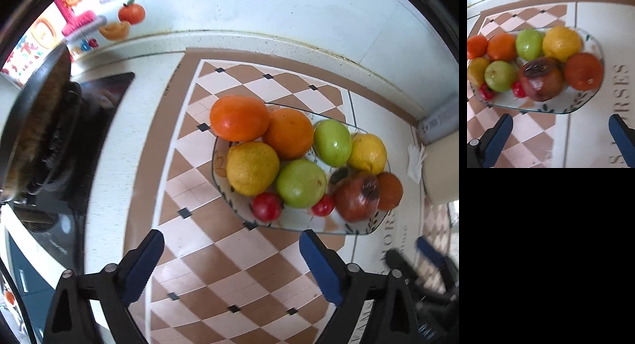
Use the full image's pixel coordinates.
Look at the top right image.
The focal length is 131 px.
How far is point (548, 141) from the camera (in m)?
0.203
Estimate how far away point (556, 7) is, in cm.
29.4
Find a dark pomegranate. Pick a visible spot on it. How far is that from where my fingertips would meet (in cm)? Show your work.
Where the fingertips would meet: at (561, 115), depth ≈ 12.9 cm
Dark pomegranate: at (541, 80), depth ≈ 16.5 cm
Ahead = object depth − fingertip depth = 16.5 − 12.9 = 3.6 cm
Right of the fingertips ≈ -2.5 cm
Down from the fingertips ≈ -3.5 cm
Total distance = √(ahead² + right² + down²) = √(3.6² + (-2.5)² + (-3.5)²) = 5.6 cm
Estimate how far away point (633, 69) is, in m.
0.215
